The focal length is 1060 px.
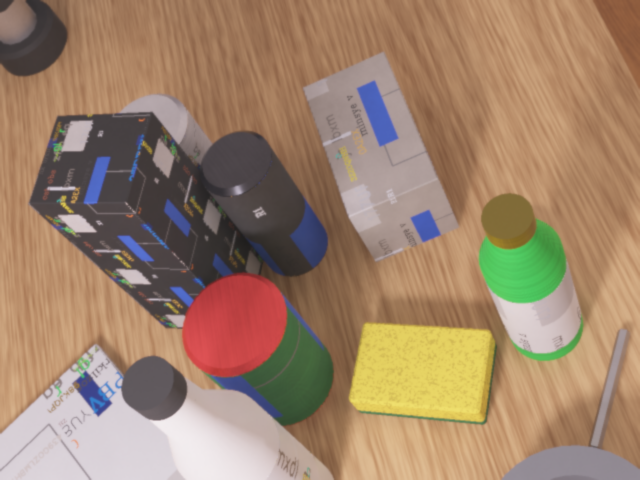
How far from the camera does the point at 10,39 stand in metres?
1.00

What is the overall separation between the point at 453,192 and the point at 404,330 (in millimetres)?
130

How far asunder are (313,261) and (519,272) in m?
0.22

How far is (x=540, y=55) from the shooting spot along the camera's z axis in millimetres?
849

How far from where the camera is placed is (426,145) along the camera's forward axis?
2.767 feet

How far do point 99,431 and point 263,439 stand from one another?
0.23 metres

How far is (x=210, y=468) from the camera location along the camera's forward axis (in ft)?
1.97

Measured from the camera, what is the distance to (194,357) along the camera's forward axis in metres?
0.69

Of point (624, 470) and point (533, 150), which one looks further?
point (533, 150)

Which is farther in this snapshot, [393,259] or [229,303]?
[393,259]

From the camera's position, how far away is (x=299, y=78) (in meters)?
0.92

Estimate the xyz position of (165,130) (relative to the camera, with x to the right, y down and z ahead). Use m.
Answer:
(-0.101, -0.071, 0.692)

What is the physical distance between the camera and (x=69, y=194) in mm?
665

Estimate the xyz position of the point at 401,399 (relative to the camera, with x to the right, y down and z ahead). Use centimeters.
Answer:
(5.5, 10.8, 72.0)

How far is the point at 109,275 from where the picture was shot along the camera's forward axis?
0.76m

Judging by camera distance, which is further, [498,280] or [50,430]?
[50,430]

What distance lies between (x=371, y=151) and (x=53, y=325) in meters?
0.31
